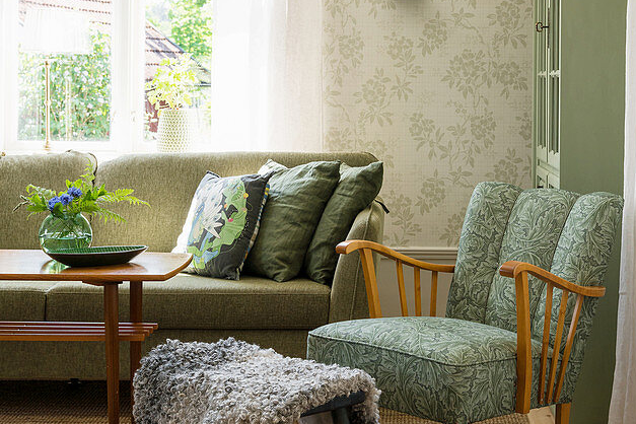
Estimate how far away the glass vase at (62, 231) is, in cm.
294.3
